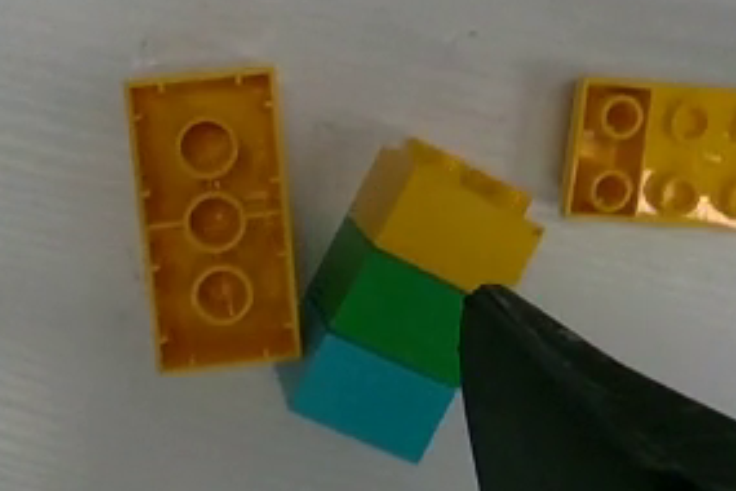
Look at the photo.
(1) depth of the orange lego near column 210, row 169
[centimeters]
Solution: Looking through the camera, the orange lego near column 210, row 169 is about 21.1cm away.
(2) What would the orange lego near column 210, row 169 measure tip to tip in centimeters?
Solution: Tip to tip, the orange lego near column 210, row 169 measures about 6.2cm.
(3) How wide is the orange lego near column 210, row 169, so I know how far to open the claw in centimeters?
Solution: The breadth of the orange lego near column 210, row 169 is about 3.1cm.
